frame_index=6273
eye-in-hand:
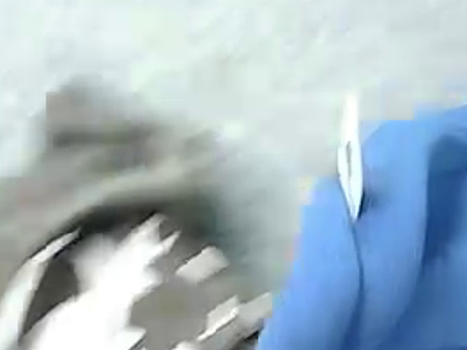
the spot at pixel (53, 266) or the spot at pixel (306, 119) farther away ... the spot at pixel (306, 119)
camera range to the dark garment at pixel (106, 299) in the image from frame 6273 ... 304mm
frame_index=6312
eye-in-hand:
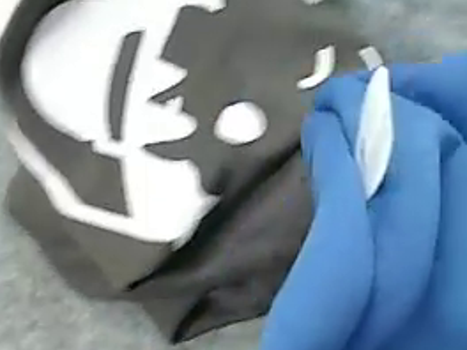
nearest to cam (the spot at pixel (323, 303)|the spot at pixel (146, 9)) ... the spot at pixel (323, 303)
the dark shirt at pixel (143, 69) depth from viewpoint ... 214mm
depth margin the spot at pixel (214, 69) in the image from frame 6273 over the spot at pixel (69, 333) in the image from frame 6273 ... 84mm
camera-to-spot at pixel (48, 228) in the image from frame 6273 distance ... 308mm
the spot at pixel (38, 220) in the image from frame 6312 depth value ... 239mm
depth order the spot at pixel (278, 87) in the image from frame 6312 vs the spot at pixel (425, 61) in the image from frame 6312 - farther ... the spot at pixel (425, 61) in the image from frame 6312
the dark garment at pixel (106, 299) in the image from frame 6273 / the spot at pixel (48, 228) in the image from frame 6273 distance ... 34mm
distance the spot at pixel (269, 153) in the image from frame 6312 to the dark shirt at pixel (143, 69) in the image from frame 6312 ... 40mm
